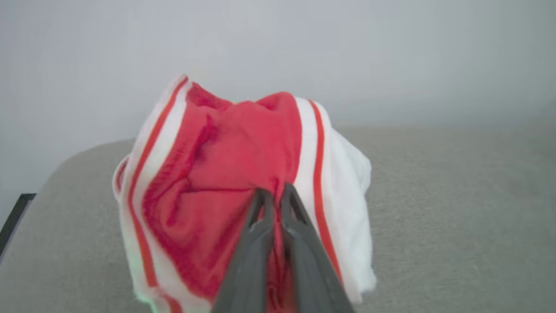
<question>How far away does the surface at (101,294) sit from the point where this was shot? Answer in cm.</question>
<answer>20.0 centimetres</answer>
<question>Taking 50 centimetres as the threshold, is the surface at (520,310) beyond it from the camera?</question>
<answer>no</answer>
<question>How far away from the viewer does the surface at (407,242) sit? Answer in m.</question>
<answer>0.243 metres</answer>
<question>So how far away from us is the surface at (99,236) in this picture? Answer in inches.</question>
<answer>9.1 inches</answer>
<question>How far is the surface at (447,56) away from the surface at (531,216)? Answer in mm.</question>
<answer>261 millimetres</answer>
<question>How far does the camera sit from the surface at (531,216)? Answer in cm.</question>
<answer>27.3 centimetres</answer>
